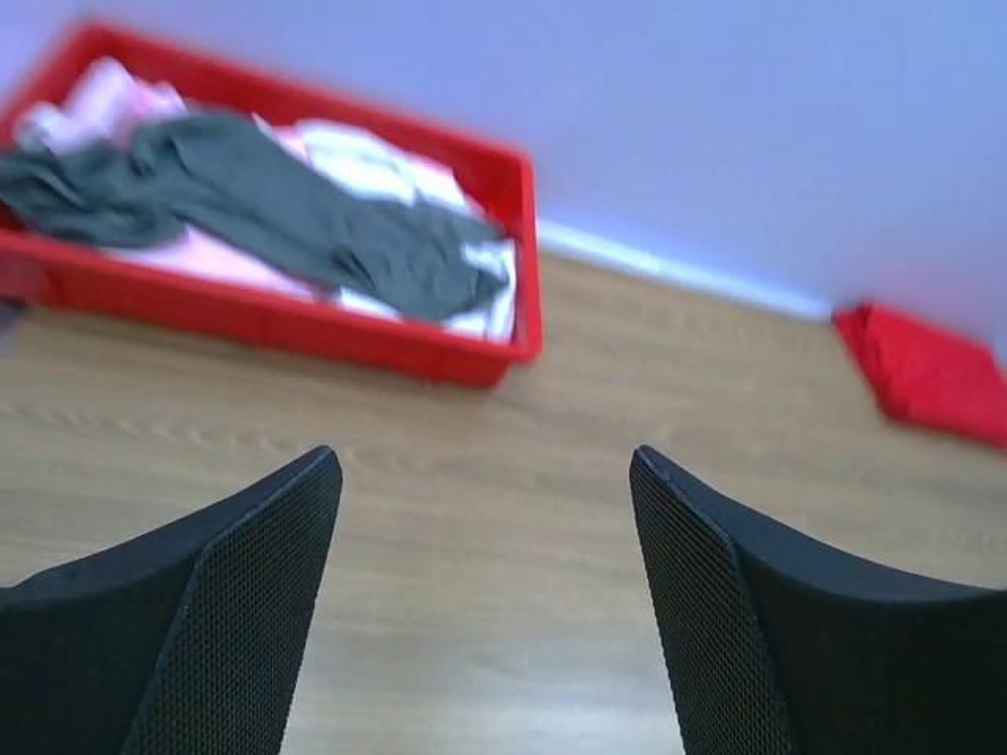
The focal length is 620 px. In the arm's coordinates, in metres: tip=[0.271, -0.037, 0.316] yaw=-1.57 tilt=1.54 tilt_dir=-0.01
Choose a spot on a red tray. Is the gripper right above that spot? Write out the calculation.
Red tray: at (43, 271)
Where the gripper would land: (333, 704)
Offset right in the picture ≈ -0.248 m
Offset up in the picture ≈ 0.248 m
Picture right, in the arm's axes = (cos(yaw), sin(yaw)) = (cos(-1.57), sin(-1.57)) = (0.001, -1.000)
Picture up, in the arm's axes = (-sin(yaw), cos(yaw)) = (1.000, 0.001)
Move = offset right × picture right + offset up × picture up = -0.248 × (0.001, -1.000) + 0.248 × (1.000, 0.001) = (0.248, 0.248) m
New position = tip + move = (0.271, -0.037) + (0.248, 0.248) = (0.519, 0.211) m
Distance to move = √(0.248² + 0.248²) = 0.351 m
Lined up (within 0.02 m)? 0.351 ≥ 0.02, so no
